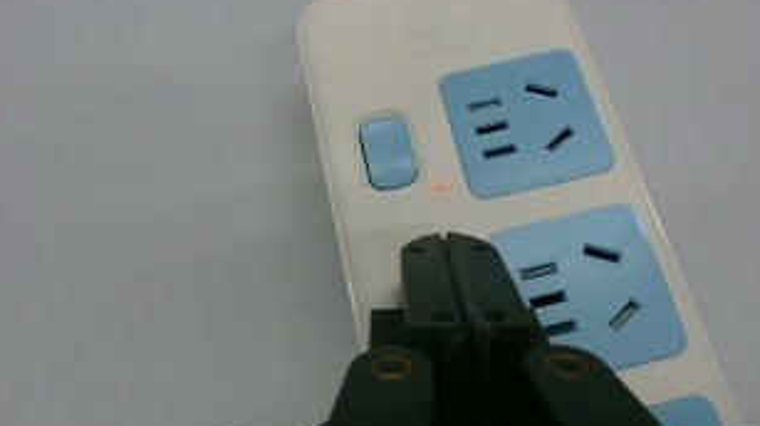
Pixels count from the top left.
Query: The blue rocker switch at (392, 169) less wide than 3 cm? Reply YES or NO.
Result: YES
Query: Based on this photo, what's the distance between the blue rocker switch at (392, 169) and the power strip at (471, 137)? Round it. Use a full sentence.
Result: Taking depth into account, the blue rocker switch at (392, 169) and the power strip at (471, 137) are 2 cm apart.
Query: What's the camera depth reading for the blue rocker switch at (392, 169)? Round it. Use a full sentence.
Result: The blue rocker switch at (392, 169) lies at roughly 12 cm from the camera.
